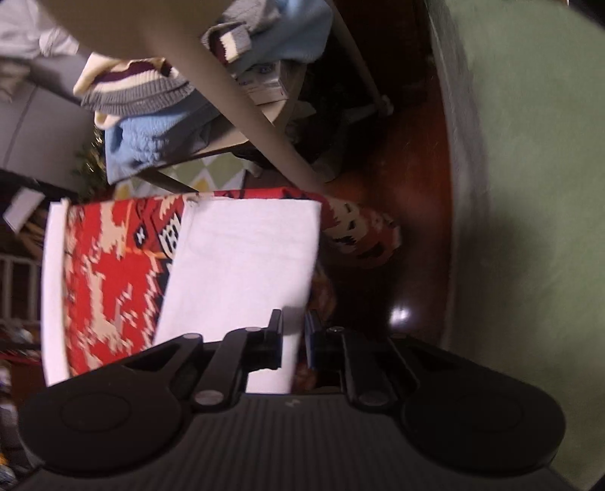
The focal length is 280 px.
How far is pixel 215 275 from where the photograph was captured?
0.673ft

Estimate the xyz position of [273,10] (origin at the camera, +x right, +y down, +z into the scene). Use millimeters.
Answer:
(-22, -253, 214)

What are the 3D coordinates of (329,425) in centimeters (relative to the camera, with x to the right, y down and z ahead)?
(0.7, 3.5, 4.8)

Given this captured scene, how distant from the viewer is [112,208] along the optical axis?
29.8 centimetres

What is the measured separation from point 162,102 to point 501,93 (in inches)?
12.56

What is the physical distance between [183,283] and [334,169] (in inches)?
22.55

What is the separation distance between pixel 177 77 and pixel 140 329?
0.26 meters

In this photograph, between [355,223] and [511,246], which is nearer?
[511,246]

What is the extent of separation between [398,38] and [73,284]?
0.81 m

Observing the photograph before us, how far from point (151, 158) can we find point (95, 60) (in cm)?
15.9

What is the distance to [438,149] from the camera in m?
0.63

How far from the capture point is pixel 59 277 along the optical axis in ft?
1.17

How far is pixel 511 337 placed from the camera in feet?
0.48

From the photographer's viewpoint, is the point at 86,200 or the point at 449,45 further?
the point at 86,200

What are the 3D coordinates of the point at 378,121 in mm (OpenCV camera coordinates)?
(235, -365, 708)

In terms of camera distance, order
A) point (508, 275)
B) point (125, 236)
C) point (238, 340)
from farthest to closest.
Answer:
point (125, 236), point (508, 275), point (238, 340)

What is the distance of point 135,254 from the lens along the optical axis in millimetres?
264

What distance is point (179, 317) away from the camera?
0.21m

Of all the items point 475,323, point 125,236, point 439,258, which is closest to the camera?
point 475,323

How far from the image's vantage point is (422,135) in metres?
0.66

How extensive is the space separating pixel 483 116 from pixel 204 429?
0.30 m

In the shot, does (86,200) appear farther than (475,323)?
Yes

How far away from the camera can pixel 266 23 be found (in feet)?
0.71
